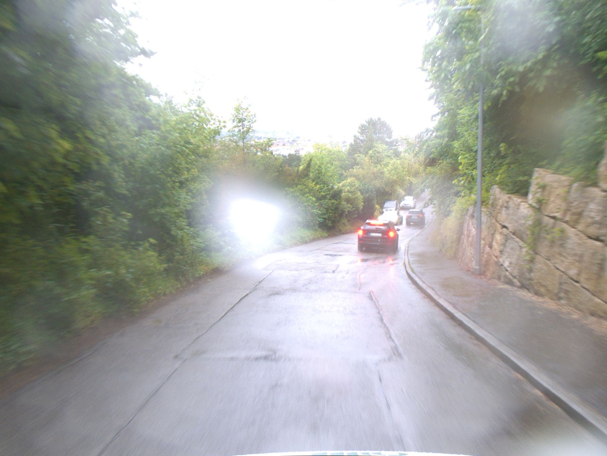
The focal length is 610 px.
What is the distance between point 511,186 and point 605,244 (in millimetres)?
5887

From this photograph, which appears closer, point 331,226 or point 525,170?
point 525,170

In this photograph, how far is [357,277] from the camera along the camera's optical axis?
17063 mm

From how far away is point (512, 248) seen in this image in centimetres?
1286

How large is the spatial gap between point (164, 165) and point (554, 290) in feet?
25.4

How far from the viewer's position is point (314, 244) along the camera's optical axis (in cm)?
3246

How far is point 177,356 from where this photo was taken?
6.86m

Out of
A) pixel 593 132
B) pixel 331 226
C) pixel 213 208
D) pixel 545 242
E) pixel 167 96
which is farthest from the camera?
pixel 331 226

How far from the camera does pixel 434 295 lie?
39.6ft

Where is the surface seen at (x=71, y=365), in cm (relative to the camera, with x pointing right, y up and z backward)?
(-250, -141, -671)

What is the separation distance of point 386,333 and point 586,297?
3051mm

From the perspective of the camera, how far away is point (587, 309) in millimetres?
8767

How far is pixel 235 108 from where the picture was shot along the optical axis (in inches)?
1078

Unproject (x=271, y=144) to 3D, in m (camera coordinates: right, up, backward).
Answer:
(-1.68, 4.09, -31.75)

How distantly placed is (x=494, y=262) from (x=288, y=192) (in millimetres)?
21770

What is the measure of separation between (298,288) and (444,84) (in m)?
5.92

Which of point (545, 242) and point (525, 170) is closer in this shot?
point (545, 242)

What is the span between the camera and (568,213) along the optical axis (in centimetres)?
995

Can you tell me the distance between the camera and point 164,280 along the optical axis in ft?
40.4

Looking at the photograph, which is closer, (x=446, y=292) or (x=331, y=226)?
(x=446, y=292)

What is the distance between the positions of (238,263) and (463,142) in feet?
40.3

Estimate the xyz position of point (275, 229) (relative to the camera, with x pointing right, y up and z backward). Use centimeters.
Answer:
(-132, -7, -2928)

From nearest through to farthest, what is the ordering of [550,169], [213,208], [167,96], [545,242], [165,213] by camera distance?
[545,242]
[550,169]
[165,213]
[167,96]
[213,208]
